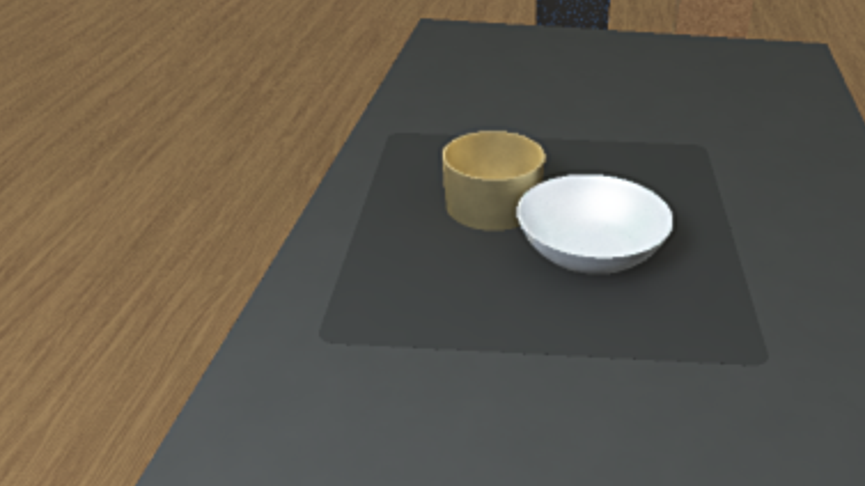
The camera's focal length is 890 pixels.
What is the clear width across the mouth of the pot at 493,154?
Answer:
0.116m.
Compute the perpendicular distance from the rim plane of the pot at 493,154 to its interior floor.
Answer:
0.063m.
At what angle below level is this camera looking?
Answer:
34 deg.
